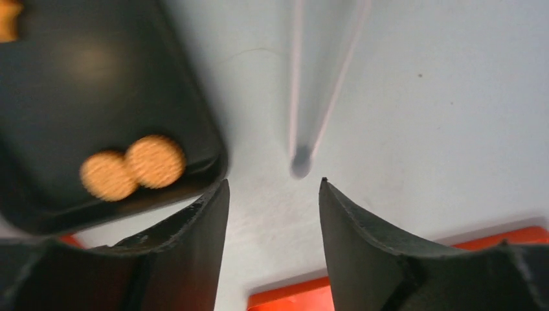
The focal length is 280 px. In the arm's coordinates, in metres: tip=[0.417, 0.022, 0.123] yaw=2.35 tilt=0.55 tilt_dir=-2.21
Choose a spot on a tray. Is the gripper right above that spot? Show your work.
Tray: at (100, 90)
Spot straight below the gripper: (284, 135)
Error right in the image ≈ -0.158 m
Error up in the image ≈ 0.038 m
Image right, in the arm's axes = (cos(yaw), sin(yaw)) = (cos(2.35), sin(2.35)) = (-0.703, 0.711)
Image up, in the arm's axes = (-sin(yaw), cos(yaw)) = (-0.711, -0.703)
Move = error right × image right + error up × image up = -0.158 × (-0.703, 0.711) + 0.038 × (-0.711, -0.703) = (0.084, -0.139) m
Goal = tip + move = (0.417, 0.022) + (0.084, -0.139) = (0.501, -0.117) m
Length of the move = √(0.084² + (-0.139)²) = 0.162 m
Lined up (within 0.02 m)? 0.162 ≥ 0.02, so no
